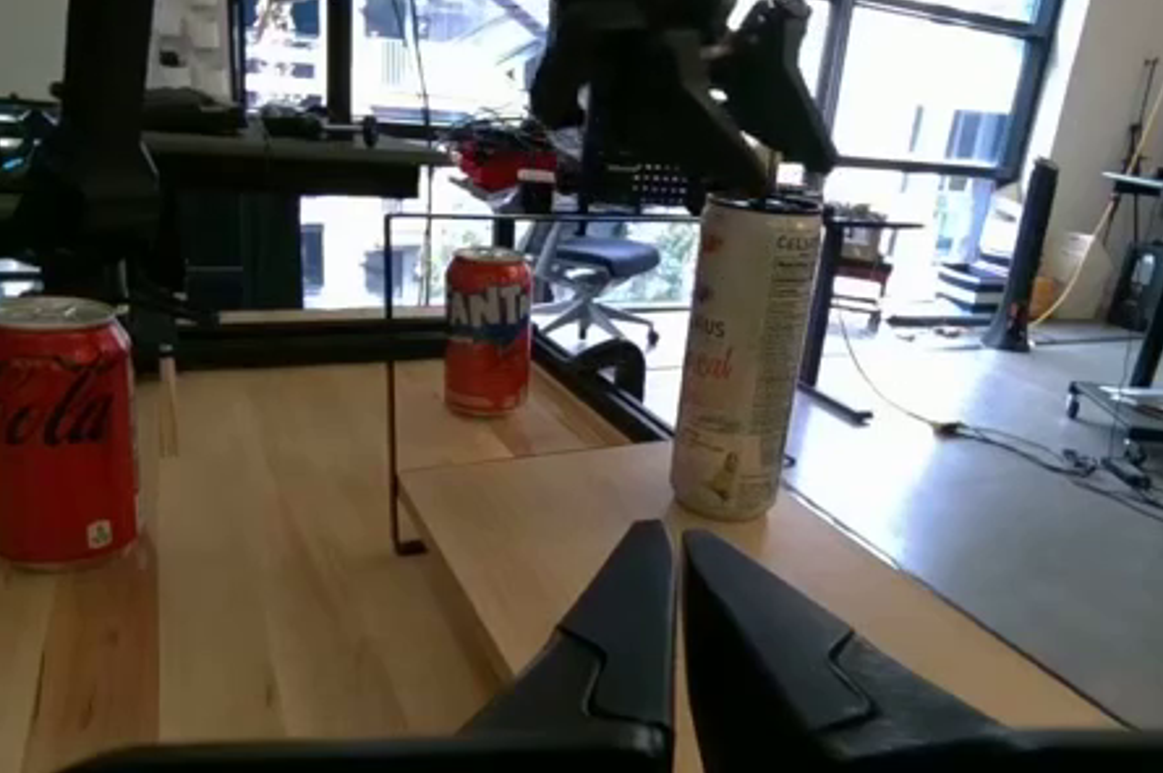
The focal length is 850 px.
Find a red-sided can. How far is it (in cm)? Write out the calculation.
Location: (50, 343)
Endpoints: (46, 299), (62, 565)
Size in the image = sqrt((62 - 46)^2 + (565 - 299)^2) = 266 px
Physical size ≈ 12.7 cm
Depth = focal length * physical size / size in the image = 850 * 12.7 / 266 = 40.6 cm
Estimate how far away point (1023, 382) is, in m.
3.917
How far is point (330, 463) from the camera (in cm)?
55.6
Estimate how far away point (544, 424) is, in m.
0.657
